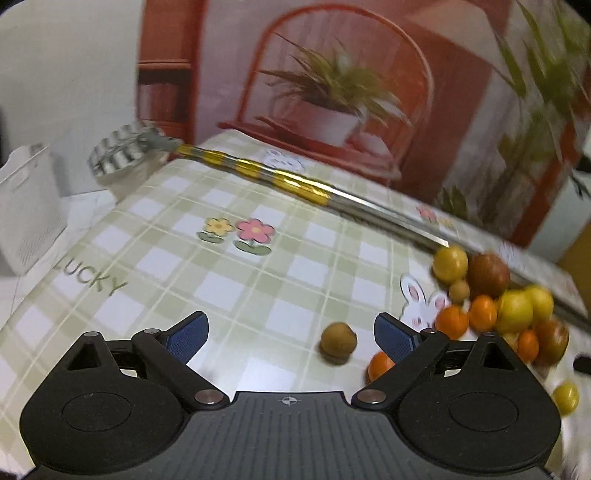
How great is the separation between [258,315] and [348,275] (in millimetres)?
103

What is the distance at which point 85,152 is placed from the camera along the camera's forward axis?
2.695ft

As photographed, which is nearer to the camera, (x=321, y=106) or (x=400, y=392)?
(x=400, y=392)

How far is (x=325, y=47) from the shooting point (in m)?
0.443

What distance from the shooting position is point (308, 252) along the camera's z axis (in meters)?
0.281

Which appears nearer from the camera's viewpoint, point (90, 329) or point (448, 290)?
point (90, 329)

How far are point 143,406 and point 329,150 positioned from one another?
0.619 m

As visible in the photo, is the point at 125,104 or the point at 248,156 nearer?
the point at 248,156

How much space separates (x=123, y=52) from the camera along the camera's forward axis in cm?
58.8

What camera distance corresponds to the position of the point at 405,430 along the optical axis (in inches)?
1.77

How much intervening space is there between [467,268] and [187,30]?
69.3 centimetres

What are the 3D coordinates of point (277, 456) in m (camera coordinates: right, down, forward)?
(-0.002, 0.040, 0.041)

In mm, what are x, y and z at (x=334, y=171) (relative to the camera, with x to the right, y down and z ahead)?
(73, -127, 444)

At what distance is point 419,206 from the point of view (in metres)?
0.424

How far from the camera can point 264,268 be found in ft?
0.831

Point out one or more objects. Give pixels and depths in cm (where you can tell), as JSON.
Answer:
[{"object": "small orange", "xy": [380, 364], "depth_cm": 17.8}, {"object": "small brown fruit", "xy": [338, 338], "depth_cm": 19.2}, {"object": "white basket", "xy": [26, 207]}]

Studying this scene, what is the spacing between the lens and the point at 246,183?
13.81 inches

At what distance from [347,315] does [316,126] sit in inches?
18.37
